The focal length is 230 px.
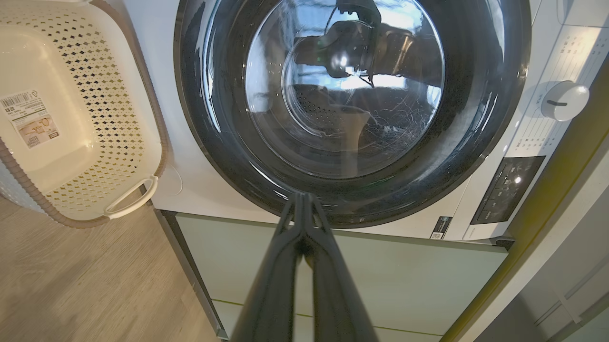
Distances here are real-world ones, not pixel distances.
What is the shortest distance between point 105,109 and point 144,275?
43.7 centimetres

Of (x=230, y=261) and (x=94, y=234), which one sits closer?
(x=94, y=234)

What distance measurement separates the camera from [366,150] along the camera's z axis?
403mm

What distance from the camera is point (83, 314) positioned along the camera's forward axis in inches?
17.03

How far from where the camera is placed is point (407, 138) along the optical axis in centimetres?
37.8

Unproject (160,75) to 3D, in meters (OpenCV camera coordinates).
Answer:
(-0.243, -0.153, 0.387)

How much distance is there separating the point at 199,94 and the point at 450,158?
1.310ft

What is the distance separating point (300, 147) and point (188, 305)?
2.540 feet

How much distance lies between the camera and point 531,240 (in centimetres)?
41.7

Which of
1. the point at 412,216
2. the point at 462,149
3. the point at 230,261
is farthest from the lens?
the point at 230,261

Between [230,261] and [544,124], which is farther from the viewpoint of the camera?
[230,261]

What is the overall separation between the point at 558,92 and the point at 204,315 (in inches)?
47.53

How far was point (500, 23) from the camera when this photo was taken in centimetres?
25.8

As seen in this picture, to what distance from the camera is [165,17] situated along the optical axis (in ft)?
1.099

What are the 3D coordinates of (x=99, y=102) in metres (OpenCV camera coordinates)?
(-0.372, -0.115, 0.406)

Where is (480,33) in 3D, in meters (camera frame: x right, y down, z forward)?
(0.219, -0.164, 0.274)

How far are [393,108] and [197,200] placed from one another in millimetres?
454

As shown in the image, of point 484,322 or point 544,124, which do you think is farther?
point 484,322

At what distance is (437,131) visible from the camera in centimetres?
35.7

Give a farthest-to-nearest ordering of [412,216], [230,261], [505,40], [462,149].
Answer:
[230,261] > [412,216] > [462,149] > [505,40]

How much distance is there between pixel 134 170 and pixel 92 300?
0.300 meters

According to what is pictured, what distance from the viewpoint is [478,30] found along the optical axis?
27.3cm

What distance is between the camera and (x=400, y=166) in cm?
39.1
